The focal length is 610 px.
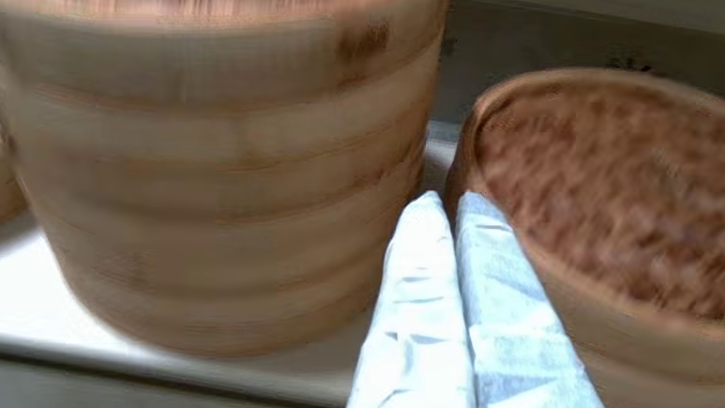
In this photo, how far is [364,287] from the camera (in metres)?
0.397

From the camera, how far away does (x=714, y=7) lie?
70.2cm

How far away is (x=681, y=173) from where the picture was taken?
37.8 cm

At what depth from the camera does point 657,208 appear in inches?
14.07

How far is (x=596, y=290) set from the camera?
0.314 metres

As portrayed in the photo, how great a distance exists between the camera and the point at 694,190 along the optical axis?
36.9cm

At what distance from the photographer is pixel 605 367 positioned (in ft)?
1.112

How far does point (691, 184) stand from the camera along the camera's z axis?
372mm
